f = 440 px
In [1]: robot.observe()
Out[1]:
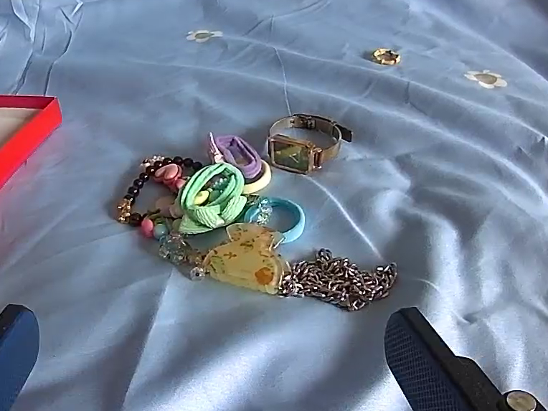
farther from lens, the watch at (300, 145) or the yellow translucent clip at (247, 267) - the watch
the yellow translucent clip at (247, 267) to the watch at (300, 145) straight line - 0.117m
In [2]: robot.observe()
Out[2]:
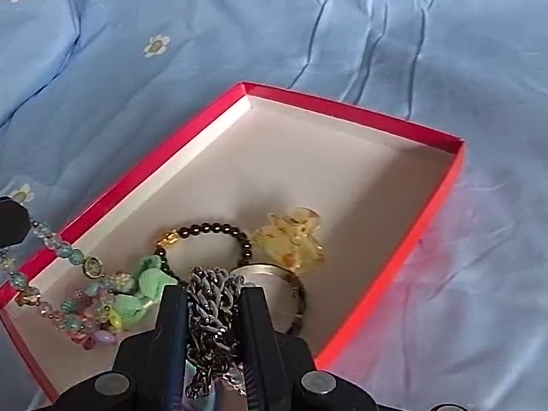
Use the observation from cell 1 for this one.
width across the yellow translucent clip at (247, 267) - 0.039m
